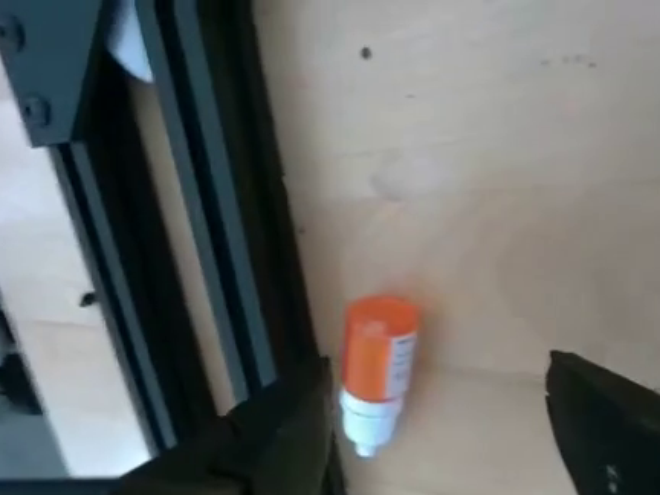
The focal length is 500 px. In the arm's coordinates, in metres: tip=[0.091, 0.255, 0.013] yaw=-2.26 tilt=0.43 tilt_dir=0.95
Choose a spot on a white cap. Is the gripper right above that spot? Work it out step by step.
White cap: pixel (372, 419)
Where the gripper would land: (464, 324)
Gap right in the image ~ -0.017 m
Gap up in the image ~ -0.020 m
Image right, in the arm's axes = (cos(yaw), sin(yaw)) = (cos(-2.26), sin(-2.26)) = (-0.636, -0.772)
Image up, in the arm's axes = (-sin(yaw), cos(yaw)) = (0.772, -0.636)
Move = gap right * image right + gap up * image up = -0.017 * (-0.636, -0.772) + (-0.020) * (0.772, -0.636) = (-0.005, 0.026) m
New position = tip + move = (0.091, 0.255) + (-0.005, 0.026) = (0.086, 0.281) m
Distance to move = sqrt((-0.005)**2 + 0.026**2) = 0.026 m
Lined up (within 0.02 m)? 0.026 >= 0.02, so no
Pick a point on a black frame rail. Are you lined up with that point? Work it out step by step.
Black frame rail: pixel (226, 229)
Where the gripper would land: (464, 324)
Gap right in the image ~ -0.057 m
Gap up in the image ~ 0.025 m
Image right, in the arm's axes = (cos(yaw), sin(yaw)) = (cos(-2.26), sin(-2.26)) = (-0.636, -0.772)
Image up, in the arm's axes = (-sin(yaw), cos(yaw)) = (0.772, -0.636)
Move = gap right * image right + gap up * image up = -0.057 * (-0.636, -0.772) + 0.025 * (0.772, -0.636) = (0.056, 0.028) m
New position = tip + move = (0.091, 0.255) + (0.056, 0.028) = (0.147, 0.283) m
Distance to move = sqrt(0.056**2 + 0.028**2) = 0.063 m
Lined up (within 0.02 m)? 0.063 >= 0.02, so no
